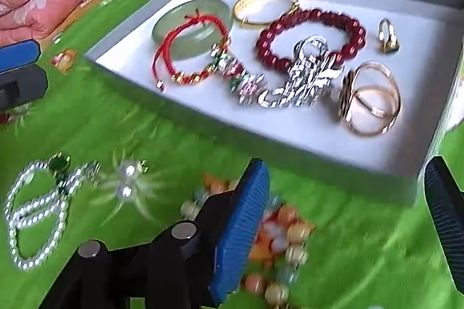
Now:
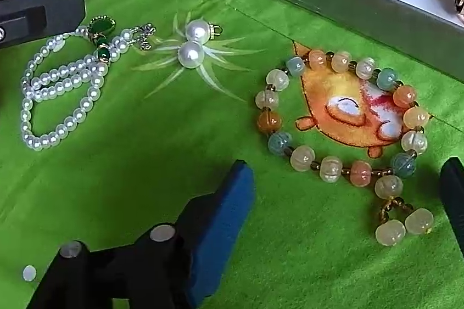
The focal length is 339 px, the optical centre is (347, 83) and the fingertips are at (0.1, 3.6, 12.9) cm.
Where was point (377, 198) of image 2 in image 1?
[267, 304]
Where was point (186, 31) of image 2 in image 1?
[121, 169]
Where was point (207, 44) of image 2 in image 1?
[139, 179]
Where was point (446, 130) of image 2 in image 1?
[328, 238]
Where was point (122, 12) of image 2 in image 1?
[73, 150]
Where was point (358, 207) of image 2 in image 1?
out of view
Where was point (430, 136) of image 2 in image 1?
[312, 247]
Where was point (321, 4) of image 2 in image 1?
[221, 134]
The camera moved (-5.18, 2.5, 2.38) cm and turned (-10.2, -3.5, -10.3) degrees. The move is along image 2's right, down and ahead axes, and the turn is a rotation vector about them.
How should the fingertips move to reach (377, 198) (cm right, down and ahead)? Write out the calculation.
In image 1: (267, 304)
Lens distortion: too large to triangulate
Depth ~ 12.0 cm
Right of the camera ~ 1.1 cm
Down from the camera ~ 4.3 cm
From the fingertips = (right, down, depth) - fingertips = (1.1, 4.3, 12.0) - (0.1, 3.6, 12.9) = (1.0, 0.7, -0.9) cm
Would closing now pinch that exact spot? yes
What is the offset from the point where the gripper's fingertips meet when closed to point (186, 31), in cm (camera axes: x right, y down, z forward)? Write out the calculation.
In image 1: (121, 169)
Lens distortion: too large to triangulate
Depth ~ 16.3 cm
Right of the camera ~ -8.5 cm
Down from the camera ~ -2.7 cm
From the fingertips = (right, down, depth) - fingertips = (-8.5, -2.7, 16.3) - (0.1, 3.6, 12.9) = (-8.6, -6.3, 3.4) cm
Would closing now pinch that exact spot? no
